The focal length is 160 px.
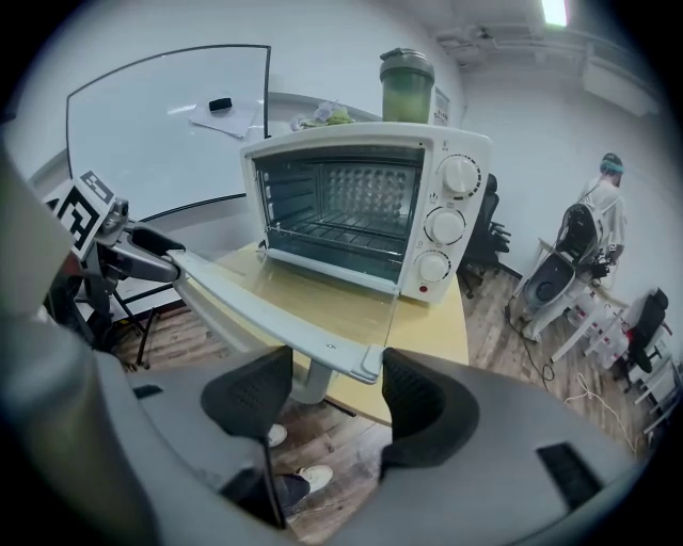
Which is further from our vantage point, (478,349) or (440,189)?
(478,349)

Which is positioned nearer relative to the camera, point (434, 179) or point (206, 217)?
point (434, 179)

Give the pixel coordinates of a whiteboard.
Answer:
[161,118]

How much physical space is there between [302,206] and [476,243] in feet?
5.22

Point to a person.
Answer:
(607,186)

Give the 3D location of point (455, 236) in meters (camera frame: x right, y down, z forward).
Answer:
(0.144, -0.042, 0.174)

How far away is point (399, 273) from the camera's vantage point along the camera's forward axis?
264 millimetres

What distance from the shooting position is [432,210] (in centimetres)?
18.2

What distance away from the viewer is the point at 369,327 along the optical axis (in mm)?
242

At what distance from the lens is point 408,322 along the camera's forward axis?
24.8 centimetres

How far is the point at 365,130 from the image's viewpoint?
165 mm

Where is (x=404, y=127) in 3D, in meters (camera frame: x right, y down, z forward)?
(0.077, -0.169, 0.146)

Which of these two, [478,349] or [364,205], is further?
[478,349]

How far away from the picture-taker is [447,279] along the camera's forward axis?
0.21 metres

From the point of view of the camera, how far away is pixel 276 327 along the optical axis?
98 mm

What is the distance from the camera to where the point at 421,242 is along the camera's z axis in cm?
21.1

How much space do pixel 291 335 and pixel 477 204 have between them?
236 mm

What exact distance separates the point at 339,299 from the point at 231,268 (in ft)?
0.99

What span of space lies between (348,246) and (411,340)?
190 mm
